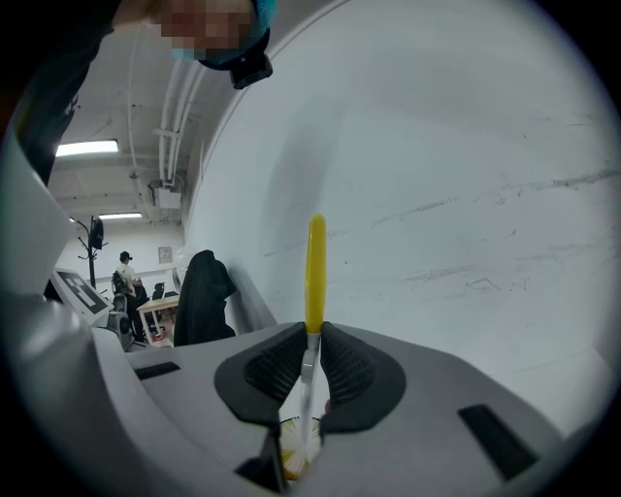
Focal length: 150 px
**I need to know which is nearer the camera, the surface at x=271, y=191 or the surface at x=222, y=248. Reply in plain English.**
Looks like the surface at x=271, y=191.

